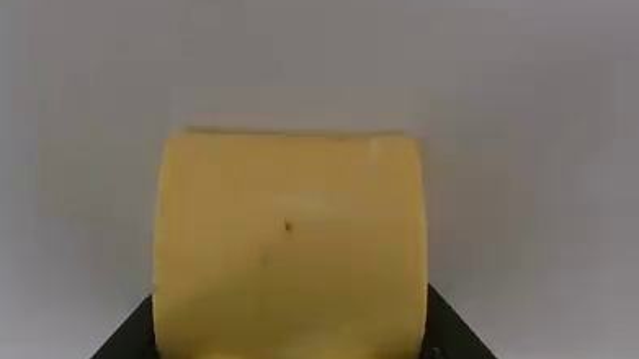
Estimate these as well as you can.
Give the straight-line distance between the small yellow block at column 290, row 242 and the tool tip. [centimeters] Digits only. 3
